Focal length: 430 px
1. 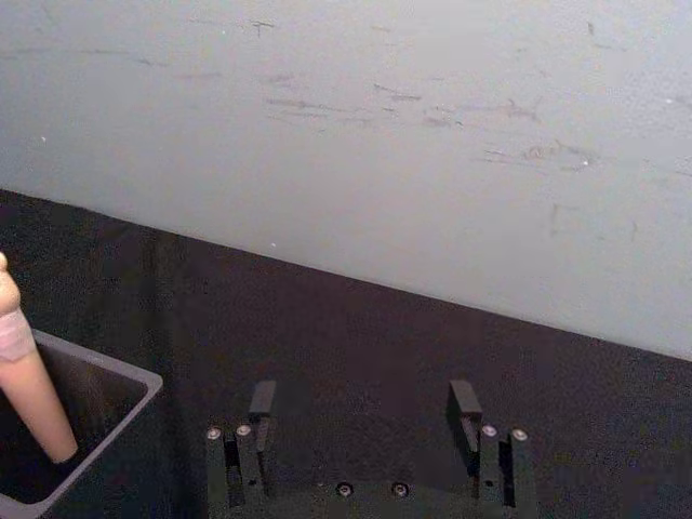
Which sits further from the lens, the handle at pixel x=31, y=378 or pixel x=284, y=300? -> pixel x=284, y=300
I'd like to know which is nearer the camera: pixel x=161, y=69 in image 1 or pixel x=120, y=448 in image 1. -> pixel x=120, y=448 in image 1
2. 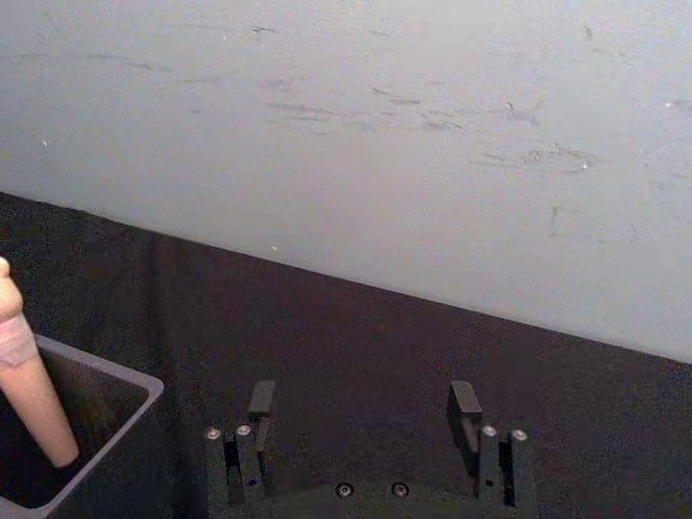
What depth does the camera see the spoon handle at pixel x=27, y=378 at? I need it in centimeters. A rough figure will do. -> approx. 14cm
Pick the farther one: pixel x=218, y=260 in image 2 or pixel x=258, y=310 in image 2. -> pixel x=218, y=260 in image 2
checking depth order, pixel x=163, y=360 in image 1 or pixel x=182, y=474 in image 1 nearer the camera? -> pixel x=182, y=474 in image 1
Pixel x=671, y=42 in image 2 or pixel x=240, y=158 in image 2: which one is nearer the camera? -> pixel x=671, y=42 in image 2
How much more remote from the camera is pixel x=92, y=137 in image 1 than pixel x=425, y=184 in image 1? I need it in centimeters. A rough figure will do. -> approx. 8cm
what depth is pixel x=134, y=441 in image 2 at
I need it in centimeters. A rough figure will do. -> approx. 13cm
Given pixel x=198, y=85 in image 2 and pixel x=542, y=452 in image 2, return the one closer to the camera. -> pixel x=542, y=452 in image 2
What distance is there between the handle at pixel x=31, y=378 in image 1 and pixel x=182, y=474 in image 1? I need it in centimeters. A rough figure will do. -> approx. 13cm
